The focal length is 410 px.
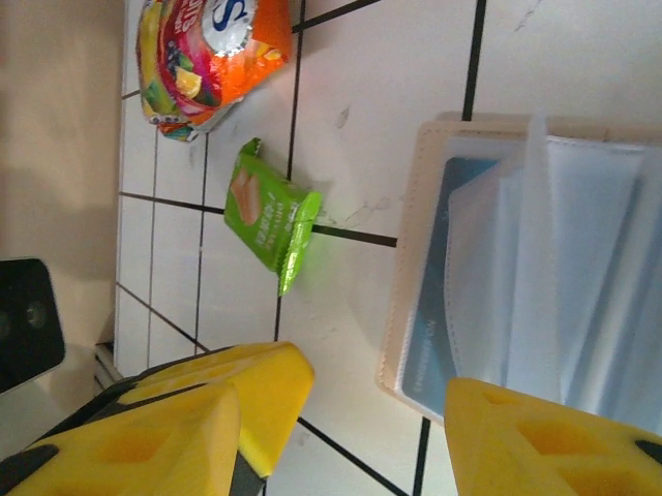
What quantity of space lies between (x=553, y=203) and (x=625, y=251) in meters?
0.02

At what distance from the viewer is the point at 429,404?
0.502 feet

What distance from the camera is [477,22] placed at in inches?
5.37

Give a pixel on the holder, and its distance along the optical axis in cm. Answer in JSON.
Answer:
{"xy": [412, 258], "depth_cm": 15.8}

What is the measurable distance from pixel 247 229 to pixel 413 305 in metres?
0.10

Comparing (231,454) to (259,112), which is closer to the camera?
(231,454)

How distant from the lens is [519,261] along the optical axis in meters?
0.12

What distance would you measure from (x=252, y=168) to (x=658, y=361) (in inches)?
7.10

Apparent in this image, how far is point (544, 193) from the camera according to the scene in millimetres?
122

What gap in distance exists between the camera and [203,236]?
0.957 feet

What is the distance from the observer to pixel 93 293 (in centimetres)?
52.0

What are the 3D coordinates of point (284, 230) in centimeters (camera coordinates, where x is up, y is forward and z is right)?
(1.0, 19.4, -2.2)

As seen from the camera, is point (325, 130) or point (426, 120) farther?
point (325, 130)

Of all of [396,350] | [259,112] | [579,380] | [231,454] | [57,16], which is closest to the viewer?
[231,454]

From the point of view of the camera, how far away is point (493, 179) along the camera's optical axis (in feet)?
0.44

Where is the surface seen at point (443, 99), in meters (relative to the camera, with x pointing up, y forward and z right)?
(0.055, 0.147, 0.041)

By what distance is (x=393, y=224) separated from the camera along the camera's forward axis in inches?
6.48

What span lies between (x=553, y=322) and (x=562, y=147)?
2.00 inches
